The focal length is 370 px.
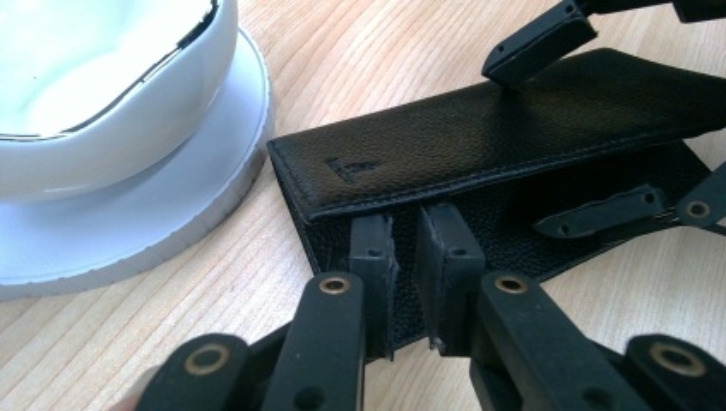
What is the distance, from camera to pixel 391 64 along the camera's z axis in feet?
0.688

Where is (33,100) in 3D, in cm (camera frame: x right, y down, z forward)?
(-14.4, -4.6, 16.1)

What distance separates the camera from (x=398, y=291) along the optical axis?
134 millimetres

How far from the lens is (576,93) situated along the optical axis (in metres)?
0.151

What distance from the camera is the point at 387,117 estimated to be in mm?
156

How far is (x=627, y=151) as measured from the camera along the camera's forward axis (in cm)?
10.7

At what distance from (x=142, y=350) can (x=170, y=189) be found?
6.2 cm

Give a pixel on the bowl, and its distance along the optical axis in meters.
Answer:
(88, 95), 0.164 meters

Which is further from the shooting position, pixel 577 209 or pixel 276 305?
pixel 276 305

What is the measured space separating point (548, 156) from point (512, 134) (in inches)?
0.87

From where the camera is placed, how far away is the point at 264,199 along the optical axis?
166mm

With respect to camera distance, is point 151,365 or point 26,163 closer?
point 26,163

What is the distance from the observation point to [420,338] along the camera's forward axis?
0.136 metres

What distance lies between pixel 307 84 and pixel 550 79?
0.391 ft

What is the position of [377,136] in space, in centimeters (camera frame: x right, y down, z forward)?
(0.5, -2.6, 13.8)

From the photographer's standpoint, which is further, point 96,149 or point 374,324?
point 96,149

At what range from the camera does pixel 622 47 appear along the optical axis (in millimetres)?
225

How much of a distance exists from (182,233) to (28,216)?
2.32 inches
